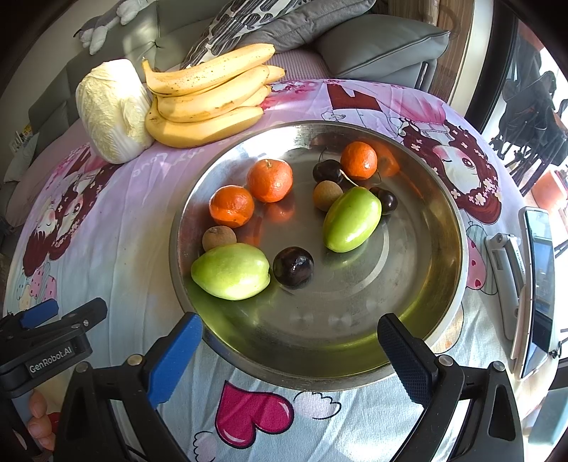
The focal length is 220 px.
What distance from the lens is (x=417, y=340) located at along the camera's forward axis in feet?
0.243

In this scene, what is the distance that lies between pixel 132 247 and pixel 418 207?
0.286 metres

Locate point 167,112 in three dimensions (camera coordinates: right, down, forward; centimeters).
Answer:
(-15.5, -17.8, 20.7)

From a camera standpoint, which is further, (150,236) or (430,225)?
(150,236)

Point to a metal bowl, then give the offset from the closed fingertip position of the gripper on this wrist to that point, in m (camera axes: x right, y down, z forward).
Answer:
(444,227), offset (0.130, -0.056, 0.019)

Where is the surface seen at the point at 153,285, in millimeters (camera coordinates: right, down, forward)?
(-118, 30, 164)

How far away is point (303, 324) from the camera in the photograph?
147mm

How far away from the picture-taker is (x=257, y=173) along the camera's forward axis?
17.1 cm

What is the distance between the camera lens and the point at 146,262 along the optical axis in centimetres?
17.6

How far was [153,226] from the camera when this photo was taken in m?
0.195

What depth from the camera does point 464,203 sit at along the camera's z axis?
0.573 ft

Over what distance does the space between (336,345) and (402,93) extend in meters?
0.441

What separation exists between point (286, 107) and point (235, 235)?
0.224 meters

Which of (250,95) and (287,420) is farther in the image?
(250,95)

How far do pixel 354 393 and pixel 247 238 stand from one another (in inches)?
5.74

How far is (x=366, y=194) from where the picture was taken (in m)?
0.149

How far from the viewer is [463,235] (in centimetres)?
13.0

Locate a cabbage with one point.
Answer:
(112, 110)

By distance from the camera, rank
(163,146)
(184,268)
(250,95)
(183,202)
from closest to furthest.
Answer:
(184,268)
(183,202)
(250,95)
(163,146)
